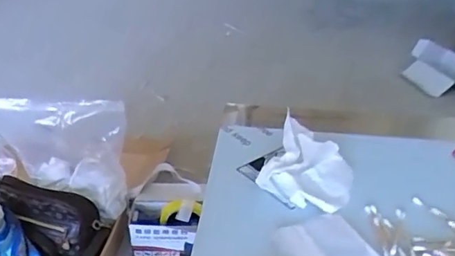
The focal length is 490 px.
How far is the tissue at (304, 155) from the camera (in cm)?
57.1
